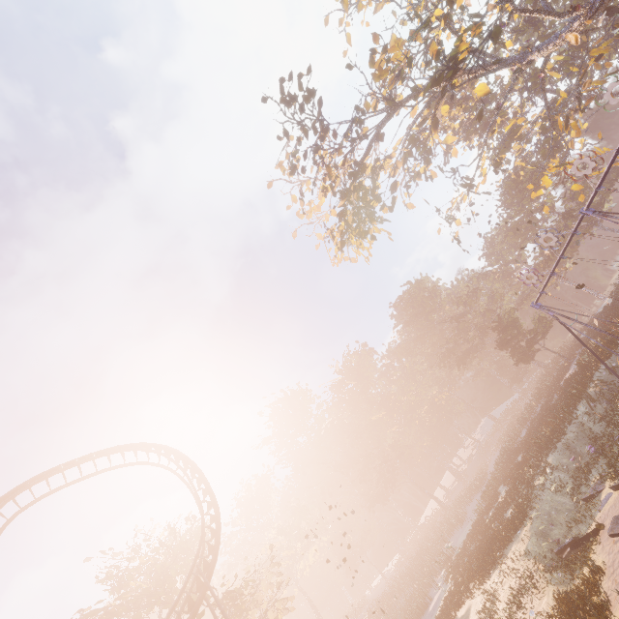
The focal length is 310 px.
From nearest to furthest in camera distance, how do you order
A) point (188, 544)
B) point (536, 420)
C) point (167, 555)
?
point (167, 555), point (188, 544), point (536, 420)

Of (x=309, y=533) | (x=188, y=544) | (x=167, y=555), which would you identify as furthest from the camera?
(x=309, y=533)

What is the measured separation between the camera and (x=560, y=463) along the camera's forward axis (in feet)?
63.0

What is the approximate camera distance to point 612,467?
45.0 ft

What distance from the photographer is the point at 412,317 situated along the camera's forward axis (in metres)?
58.2

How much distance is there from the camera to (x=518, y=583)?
1384 centimetres

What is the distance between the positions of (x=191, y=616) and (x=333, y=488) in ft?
159

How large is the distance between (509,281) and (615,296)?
2081 cm

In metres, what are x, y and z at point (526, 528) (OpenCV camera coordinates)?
(11.51, 11.61, 16.41)

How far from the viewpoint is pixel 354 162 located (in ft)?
74.3

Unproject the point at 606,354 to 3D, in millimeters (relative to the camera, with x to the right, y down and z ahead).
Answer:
(19264, 2913, 20047)

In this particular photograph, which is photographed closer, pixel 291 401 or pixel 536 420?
pixel 536 420

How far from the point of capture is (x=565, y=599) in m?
10.6

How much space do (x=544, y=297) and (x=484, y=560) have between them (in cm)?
5145

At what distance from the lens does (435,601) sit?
91.1ft

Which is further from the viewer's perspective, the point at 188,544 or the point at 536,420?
the point at 536,420

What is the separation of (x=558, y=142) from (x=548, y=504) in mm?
39149

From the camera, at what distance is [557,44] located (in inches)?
706

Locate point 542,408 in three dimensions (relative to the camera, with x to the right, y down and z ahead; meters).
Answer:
(26.05, 11.10, 34.66)

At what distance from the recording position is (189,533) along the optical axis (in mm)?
27703

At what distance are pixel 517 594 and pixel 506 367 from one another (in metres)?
52.3

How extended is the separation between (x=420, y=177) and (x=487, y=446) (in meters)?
67.4

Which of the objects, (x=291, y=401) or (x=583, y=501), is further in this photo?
(x=291, y=401)
